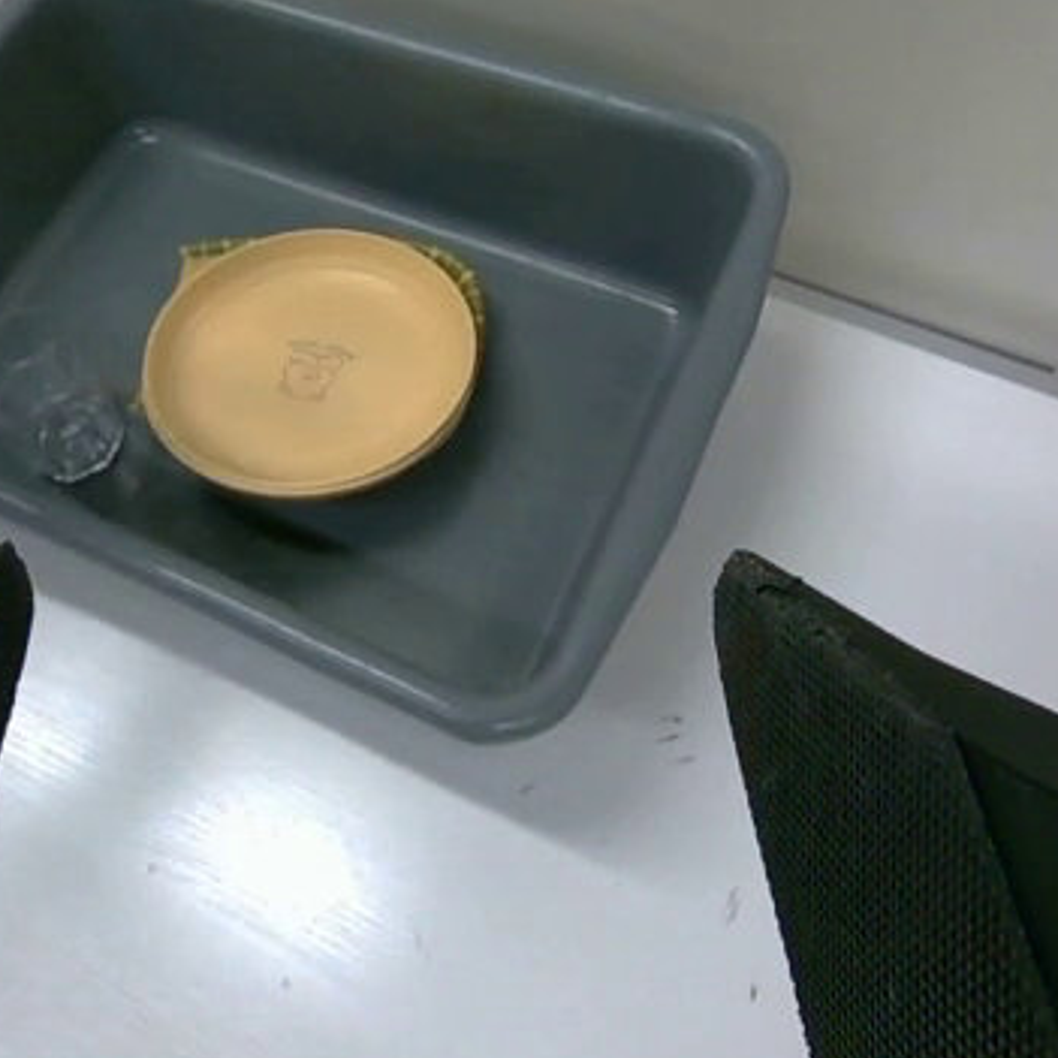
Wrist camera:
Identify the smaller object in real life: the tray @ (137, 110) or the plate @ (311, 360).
plate
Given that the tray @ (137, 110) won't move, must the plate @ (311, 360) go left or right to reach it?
left
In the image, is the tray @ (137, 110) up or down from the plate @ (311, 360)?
up
